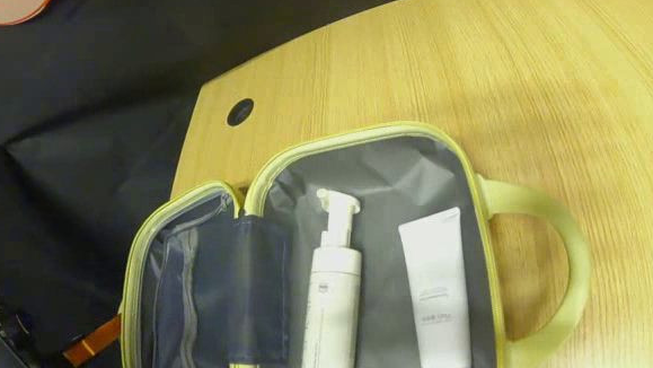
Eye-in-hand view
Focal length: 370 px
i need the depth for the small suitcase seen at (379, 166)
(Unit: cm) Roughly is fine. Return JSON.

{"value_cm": 32}

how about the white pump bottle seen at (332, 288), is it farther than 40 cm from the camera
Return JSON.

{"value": false}

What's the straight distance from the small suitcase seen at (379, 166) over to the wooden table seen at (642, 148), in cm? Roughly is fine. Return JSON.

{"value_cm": 25}

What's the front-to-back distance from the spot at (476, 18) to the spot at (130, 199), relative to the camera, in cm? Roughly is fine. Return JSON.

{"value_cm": 14}

